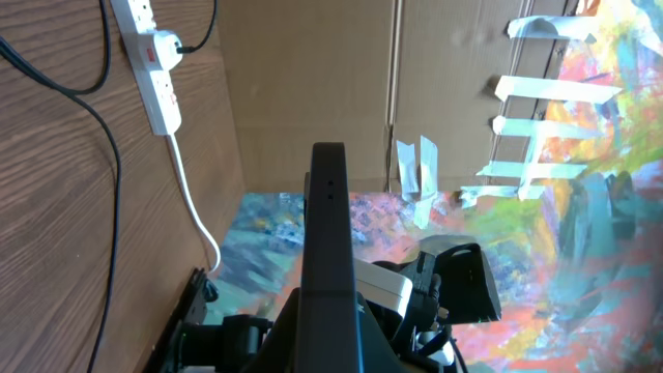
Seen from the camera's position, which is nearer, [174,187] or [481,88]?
[174,187]

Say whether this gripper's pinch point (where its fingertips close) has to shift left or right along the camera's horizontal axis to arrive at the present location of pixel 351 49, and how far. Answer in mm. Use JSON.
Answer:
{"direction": "right", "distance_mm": 49}

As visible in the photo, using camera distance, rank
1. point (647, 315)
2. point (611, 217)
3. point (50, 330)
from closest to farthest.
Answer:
1. point (50, 330)
2. point (611, 217)
3. point (647, 315)

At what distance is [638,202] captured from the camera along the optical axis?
106.7 cm

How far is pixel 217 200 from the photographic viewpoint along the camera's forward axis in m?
0.795

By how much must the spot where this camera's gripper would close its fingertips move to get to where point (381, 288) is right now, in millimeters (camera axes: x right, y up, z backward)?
(28, -22, -89)

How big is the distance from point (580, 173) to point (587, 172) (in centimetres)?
2.1

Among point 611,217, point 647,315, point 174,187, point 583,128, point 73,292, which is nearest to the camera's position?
point 73,292

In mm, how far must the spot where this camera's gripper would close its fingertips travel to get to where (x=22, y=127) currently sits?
368

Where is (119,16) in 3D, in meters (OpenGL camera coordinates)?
(-0.277, 0.223, -0.434)

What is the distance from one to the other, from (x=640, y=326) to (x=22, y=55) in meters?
1.926

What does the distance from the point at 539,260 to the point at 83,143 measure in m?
1.324

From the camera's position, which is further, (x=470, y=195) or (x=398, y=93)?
(x=470, y=195)

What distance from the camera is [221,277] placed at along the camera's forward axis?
1.229 meters

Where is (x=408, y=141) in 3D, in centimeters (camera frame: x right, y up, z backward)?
(21.8, 13.1, -96.4)

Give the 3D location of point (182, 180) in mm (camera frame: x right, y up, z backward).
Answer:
(-271, 12, -609)

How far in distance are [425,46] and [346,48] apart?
196 mm

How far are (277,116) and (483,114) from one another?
56.8cm

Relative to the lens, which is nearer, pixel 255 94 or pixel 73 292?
pixel 73 292

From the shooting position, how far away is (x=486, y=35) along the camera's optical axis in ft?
2.696

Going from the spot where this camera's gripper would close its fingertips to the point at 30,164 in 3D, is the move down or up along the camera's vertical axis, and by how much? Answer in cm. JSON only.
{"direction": "up", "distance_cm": 5.5}

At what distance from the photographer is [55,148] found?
34.5cm

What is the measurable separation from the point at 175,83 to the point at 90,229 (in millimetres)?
316

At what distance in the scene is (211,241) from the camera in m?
0.707

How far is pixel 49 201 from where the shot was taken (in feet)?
1.100

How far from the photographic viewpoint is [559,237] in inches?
44.50

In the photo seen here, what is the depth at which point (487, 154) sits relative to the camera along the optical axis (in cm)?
98.5
